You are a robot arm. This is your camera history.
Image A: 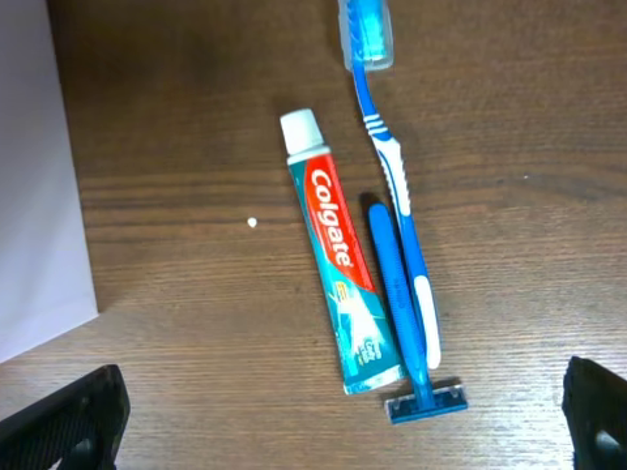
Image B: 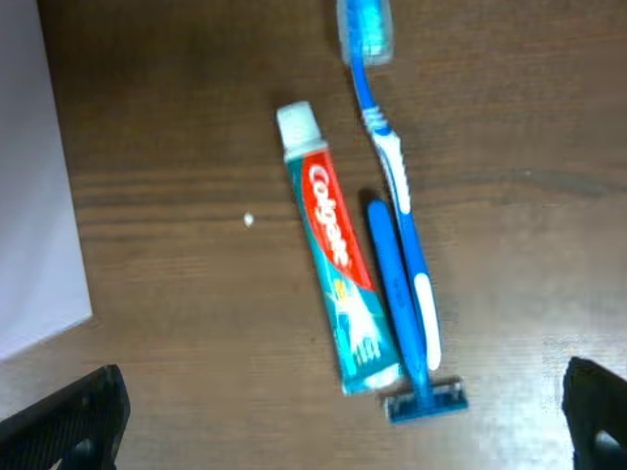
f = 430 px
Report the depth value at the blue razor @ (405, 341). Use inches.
Depth: 8.1 inches.
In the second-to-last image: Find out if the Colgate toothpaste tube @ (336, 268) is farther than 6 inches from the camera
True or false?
True.
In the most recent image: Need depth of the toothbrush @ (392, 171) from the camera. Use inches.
Approximately 7.8 inches.
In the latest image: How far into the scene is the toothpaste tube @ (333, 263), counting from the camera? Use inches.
Roughly 7.9 inches from the viewpoint.
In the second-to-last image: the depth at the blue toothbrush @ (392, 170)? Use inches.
Roughly 8.0 inches from the viewpoint.
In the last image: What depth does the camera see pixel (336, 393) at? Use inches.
The depth is 8.9 inches.
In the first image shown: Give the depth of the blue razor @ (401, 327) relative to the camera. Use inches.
It's roughly 8.3 inches from the lens.
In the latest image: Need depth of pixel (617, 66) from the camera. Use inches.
7.5 inches, roughly.
